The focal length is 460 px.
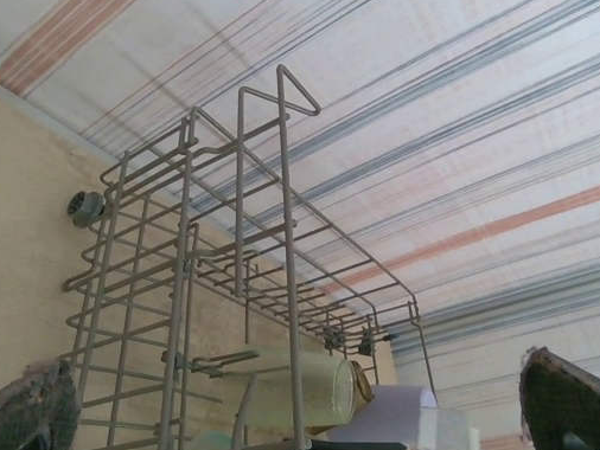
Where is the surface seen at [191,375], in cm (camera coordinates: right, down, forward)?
(-11.0, 15.3, 46.8)

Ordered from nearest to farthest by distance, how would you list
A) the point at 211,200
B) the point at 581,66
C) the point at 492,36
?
the point at 492,36 → the point at 581,66 → the point at 211,200

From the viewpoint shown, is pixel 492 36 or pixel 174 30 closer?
pixel 174 30

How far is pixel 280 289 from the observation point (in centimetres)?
70.6

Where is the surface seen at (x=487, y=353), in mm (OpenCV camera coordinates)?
(393, 269, 973)

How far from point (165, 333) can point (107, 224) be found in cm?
12.6

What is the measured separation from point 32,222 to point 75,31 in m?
0.174

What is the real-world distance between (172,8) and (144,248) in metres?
0.230

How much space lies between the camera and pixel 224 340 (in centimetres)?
55.3

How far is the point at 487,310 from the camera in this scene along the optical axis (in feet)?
3.239

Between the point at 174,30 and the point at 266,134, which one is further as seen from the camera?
the point at 266,134

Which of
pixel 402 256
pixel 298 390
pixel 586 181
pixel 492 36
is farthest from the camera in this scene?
pixel 402 256

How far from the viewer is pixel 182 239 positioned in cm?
30.9

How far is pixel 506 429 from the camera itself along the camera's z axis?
89.8cm

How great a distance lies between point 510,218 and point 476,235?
60 mm

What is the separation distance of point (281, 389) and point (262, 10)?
0.346 metres

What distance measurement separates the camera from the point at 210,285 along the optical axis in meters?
0.570

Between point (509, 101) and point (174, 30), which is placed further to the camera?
point (509, 101)

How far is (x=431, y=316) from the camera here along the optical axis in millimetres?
1035

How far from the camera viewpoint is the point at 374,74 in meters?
0.478

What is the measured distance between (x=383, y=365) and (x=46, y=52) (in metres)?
0.823

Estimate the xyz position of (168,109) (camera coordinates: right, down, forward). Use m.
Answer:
(-0.140, -0.124, 0.489)

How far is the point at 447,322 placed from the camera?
40.27 inches
